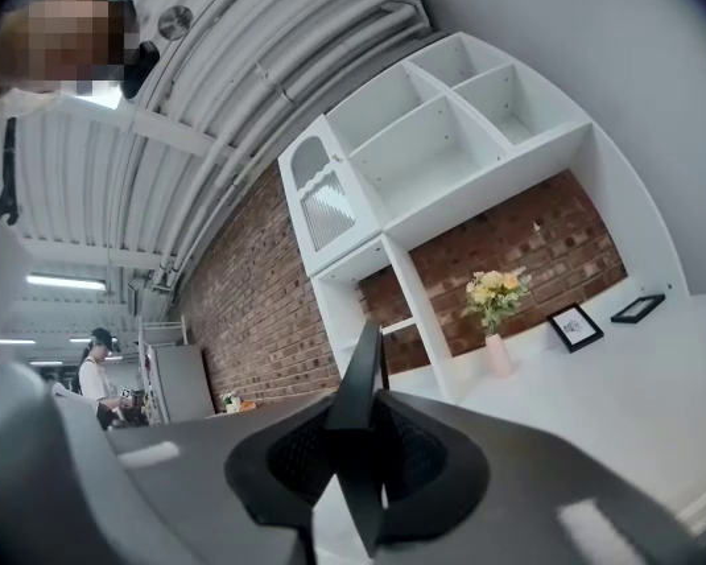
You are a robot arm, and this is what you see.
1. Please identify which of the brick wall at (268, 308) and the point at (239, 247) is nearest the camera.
Of the two, the brick wall at (268, 308) and the point at (239, 247), the one nearest the camera is the brick wall at (268, 308).
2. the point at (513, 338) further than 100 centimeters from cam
no
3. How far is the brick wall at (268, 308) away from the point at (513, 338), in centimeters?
The Euclidean distance from the brick wall at (268, 308) to the point at (513, 338) measures 131.8 centimeters.
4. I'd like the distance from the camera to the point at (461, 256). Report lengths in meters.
The distance from the camera to the point at (461, 256) is 0.686 meters.
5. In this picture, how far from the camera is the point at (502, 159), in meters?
From the viewpoint of this photo, the point at (502, 159) is 0.368 meters away.
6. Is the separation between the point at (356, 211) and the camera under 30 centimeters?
no
